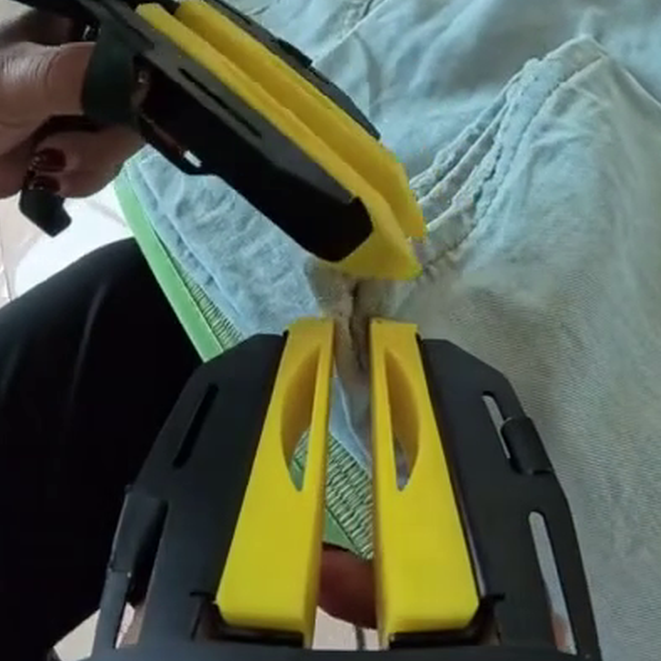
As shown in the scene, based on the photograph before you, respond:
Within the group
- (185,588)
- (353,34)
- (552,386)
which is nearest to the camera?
(185,588)

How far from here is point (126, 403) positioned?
336mm

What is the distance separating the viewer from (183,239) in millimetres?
337

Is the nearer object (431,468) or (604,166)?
(431,468)

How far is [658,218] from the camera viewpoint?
0.24 metres

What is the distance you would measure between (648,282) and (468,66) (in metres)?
0.19

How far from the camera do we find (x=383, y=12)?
329mm

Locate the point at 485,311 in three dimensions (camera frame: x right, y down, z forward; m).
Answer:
(0.084, -0.011, 0.248)

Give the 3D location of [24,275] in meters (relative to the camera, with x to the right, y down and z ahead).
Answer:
(-1.144, -0.204, 1.549)

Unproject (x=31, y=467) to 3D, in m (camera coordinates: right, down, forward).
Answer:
(-0.217, 0.097, 0.293)

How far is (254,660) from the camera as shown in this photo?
0.05 meters

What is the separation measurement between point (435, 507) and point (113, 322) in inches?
13.23

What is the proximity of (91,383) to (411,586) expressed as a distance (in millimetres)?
328

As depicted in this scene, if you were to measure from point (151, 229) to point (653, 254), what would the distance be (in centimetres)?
35.6

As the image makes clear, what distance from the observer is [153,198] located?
14.17 inches

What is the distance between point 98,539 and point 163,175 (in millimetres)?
287

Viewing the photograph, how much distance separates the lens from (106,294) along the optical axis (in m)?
0.36

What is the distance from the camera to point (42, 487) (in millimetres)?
294

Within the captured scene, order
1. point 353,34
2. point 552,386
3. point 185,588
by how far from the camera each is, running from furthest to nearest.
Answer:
1. point 353,34
2. point 552,386
3. point 185,588

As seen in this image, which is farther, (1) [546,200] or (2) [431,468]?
(1) [546,200]

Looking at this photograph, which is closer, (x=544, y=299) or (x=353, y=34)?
(x=544, y=299)

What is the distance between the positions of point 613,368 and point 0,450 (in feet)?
1.32

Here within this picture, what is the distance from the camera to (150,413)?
0.34 metres
